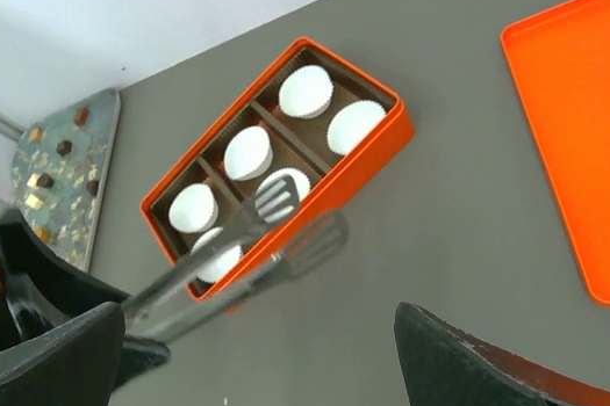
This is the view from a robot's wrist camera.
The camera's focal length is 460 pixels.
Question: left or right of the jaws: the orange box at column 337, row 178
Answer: Right, as far as I can tell.

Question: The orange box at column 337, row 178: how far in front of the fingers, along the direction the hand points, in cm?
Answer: Something like 29.4 centimetres.

